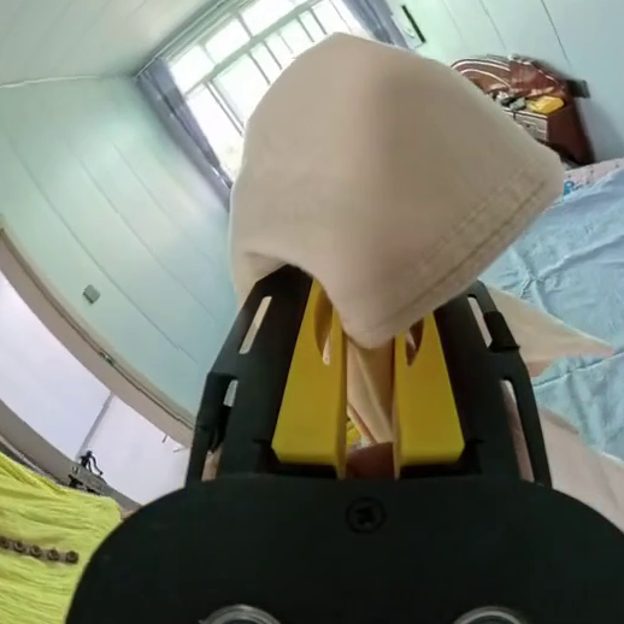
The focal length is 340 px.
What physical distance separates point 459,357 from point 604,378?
643 mm

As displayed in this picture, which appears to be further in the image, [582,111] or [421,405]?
[582,111]

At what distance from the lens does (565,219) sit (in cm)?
76.1

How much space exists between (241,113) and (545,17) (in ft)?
11.59

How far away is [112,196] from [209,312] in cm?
145.0

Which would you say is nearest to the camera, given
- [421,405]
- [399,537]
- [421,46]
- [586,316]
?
[399,537]

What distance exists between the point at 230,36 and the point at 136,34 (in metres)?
1.12

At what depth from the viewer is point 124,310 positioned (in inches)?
100.05

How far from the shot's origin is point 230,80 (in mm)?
3433

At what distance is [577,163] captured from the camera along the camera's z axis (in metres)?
1.22

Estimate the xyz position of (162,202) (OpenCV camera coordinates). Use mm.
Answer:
(-1637, -1099, 3347)

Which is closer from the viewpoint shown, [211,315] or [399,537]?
[399,537]

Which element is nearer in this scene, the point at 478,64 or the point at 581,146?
the point at 581,146

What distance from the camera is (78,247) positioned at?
2.33m

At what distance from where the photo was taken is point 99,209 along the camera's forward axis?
261.6cm

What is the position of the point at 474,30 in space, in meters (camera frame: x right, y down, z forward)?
(0.980, -1.794, 1.500)

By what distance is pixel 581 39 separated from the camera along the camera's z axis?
0.76 m

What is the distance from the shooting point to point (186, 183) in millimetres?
3806

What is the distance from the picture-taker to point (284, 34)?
3029 millimetres

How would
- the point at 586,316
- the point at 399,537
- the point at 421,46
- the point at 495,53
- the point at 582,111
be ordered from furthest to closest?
1. the point at 421,46
2. the point at 495,53
3. the point at 582,111
4. the point at 586,316
5. the point at 399,537

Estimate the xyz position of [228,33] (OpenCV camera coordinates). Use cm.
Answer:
(-115.1, -319.4, 310.0)

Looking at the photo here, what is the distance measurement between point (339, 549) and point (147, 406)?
2.81 m

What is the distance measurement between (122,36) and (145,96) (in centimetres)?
108.5
